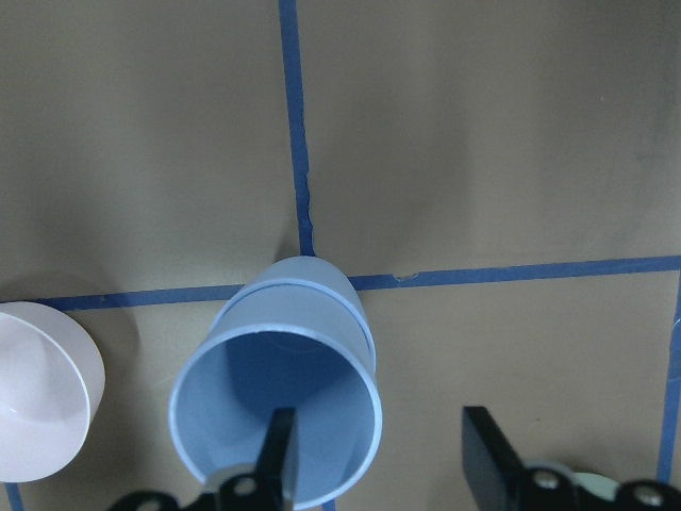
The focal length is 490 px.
Operator: What's the depth of the spot at pixel [194, 248] in this frame? I need it in cm. Reply in plain English.
Robot: Somewhere near 31.7 cm.
Operator: Is the spot at pixel [159, 204] in excess of 56 cm from the lens?
Robot: Nope.
Operator: Any idea how far the spot at pixel [159, 204] is from the spot at pixel [194, 248]? I need it in cm. Reply in plain English.
Robot: Close to 3.5 cm.
